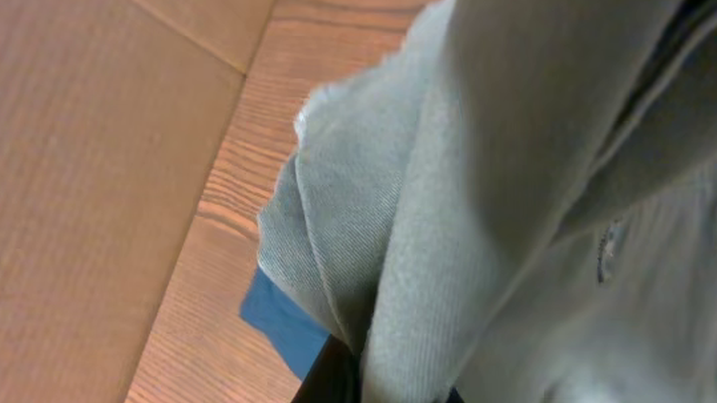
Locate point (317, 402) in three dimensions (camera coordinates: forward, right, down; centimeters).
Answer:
(6.1, -0.6, 2.8)

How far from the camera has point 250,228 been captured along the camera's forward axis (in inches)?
14.77

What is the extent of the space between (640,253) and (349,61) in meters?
0.26

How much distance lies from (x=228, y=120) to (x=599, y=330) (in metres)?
0.34

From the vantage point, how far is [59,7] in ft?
0.90

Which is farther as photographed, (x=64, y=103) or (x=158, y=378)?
(x=158, y=378)

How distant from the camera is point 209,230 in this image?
15.52 inches

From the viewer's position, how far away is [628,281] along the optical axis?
0.697ft

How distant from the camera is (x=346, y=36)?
0.37 meters

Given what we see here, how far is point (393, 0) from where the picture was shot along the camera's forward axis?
0.36m

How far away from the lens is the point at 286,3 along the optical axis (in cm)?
41.0

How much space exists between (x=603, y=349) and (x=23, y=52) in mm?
367

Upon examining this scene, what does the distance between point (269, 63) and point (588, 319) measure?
0.33 m

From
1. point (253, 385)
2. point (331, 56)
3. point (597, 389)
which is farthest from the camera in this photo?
point (331, 56)

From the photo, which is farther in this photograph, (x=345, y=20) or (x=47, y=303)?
(x=345, y=20)

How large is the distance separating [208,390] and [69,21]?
0.948 ft

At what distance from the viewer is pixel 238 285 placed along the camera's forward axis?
1.209ft

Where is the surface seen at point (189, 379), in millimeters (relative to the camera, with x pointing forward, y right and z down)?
(371, -142, 150)

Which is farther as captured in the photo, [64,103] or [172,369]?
[172,369]

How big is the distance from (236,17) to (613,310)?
0.37 meters

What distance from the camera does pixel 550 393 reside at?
21.3 centimetres

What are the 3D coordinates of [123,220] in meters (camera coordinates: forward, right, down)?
(0.352, -0.188, 0.015)

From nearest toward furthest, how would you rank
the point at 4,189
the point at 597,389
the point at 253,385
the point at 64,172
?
the point at 597,389, the point at 4,189, the point at 64,172, the point at 253,385
